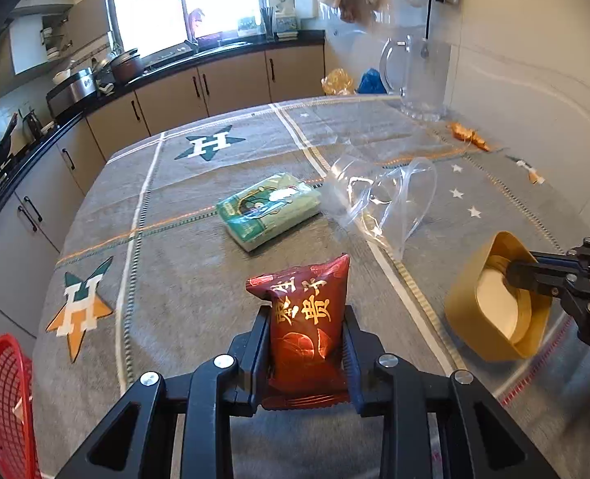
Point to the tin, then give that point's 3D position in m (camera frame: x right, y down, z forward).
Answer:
(466, 303), at (0.084, 0.031, 0.100)

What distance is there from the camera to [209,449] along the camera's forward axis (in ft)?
0.133

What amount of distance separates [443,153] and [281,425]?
1.139 feet

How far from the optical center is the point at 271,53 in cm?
108.5

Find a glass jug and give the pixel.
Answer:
[419,78]

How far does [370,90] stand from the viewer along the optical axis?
2.406 ft

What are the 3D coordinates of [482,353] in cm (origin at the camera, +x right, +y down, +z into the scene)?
(10.2, 6.2, 9.9)

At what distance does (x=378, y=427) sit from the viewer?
0.336 feet

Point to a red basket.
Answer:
[9,418]

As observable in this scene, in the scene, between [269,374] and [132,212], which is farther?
[132,212]

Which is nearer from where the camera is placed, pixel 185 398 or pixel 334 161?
pixel 185 398

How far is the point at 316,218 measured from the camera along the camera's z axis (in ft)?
0.692

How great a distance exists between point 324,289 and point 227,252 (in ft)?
0.369

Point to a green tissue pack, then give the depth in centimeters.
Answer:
(267, 209), 19.7 centimeters

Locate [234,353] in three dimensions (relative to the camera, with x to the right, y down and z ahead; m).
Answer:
(-0.022, 0.041, 0.083)

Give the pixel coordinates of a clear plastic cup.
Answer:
[382,200]

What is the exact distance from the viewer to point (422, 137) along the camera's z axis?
1.025ft

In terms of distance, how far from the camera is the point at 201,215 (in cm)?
22.8

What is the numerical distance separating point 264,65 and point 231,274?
1.367 m

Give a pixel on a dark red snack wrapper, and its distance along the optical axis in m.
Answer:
[308, 287], 0.103 m

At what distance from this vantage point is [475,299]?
0.093 meters

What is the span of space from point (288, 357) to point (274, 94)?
4.808ft

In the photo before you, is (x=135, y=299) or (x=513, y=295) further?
(x=135, y=299)
